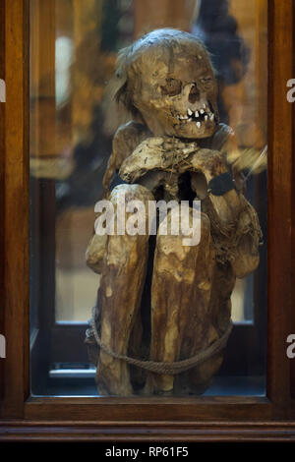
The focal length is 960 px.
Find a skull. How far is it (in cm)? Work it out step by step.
Pixel: (172, 85)
Opposite edges: (147, 34), (199, 138)
Apparent size = sqrt((199 - 147)^2 + (138 - 34)^2) = 116 px
Physical size ≈ 20.0 cm
Depth = focal length * physical size / apparent size = 960 * 20.0 / 116 = 165.5 cm
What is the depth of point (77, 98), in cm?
172.6
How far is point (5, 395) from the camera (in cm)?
154.7
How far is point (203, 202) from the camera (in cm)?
165.2
